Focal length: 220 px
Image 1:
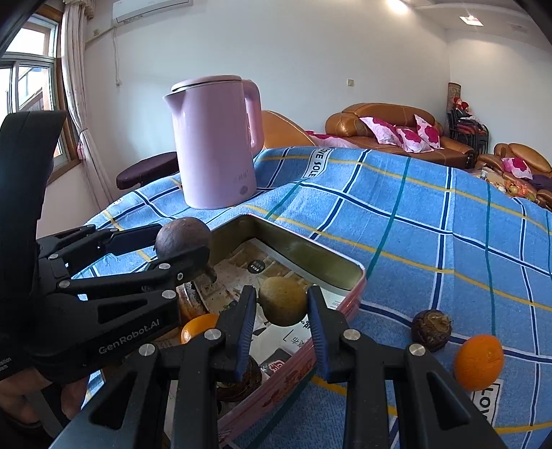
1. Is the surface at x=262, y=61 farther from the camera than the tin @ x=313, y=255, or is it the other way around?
the surface at x=262, y=61
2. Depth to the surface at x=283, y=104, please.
2.08m
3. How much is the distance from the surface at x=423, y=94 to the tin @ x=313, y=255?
3.83m
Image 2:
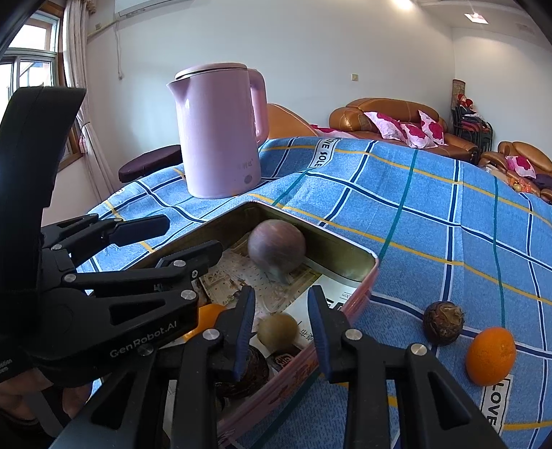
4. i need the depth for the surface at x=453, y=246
0.19m
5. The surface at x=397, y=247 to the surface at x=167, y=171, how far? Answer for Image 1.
1.70m
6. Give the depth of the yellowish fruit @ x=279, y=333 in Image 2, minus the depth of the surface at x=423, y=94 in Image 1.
-2.32m
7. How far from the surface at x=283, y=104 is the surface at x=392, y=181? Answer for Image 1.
2.14m
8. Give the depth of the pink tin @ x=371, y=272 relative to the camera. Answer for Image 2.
0.13m
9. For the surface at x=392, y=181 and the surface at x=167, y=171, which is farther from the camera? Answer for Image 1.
the surface at x=167, y=171
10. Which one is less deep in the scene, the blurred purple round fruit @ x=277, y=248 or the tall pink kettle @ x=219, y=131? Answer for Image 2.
the blurred purple round fruit
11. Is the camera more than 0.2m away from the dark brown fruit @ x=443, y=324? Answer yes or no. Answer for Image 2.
no
